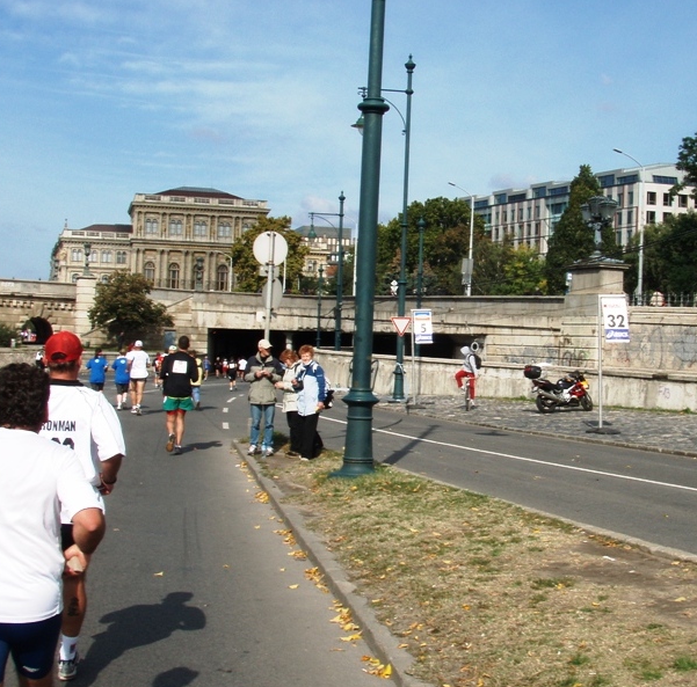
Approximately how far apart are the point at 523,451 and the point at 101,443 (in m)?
14.1

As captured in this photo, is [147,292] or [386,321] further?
[147,292]

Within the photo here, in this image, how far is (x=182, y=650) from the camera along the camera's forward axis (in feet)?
19.6

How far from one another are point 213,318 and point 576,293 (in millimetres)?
36469

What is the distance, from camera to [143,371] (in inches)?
1002

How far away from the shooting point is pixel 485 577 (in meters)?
7.08

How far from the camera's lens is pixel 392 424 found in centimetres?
2466

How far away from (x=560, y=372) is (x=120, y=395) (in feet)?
44.2

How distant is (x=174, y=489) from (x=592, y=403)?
18.8 m

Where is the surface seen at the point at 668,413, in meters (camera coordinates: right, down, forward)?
(8.45, 1.84, 27.36)

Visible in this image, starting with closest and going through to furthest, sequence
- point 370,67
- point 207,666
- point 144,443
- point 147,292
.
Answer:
point 207,666
point 370,67
point 144,443
point 147,292

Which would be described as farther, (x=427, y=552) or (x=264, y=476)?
(x=264, y=476)

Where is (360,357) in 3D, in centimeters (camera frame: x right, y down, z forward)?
(14, 17, 1243)

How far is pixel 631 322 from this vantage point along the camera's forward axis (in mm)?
33990

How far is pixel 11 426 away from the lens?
3.66 m

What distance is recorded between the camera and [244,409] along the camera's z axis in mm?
30709

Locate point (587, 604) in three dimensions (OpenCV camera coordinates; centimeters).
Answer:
(145, 158, 625)

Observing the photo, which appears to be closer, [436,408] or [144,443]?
[144,443]

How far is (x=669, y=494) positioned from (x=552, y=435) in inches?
374

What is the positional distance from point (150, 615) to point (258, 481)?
6512mm

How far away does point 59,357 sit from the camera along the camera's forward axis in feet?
17.2

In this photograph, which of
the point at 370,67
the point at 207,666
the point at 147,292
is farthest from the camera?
the point at 147,292

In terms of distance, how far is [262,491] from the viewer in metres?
12.6
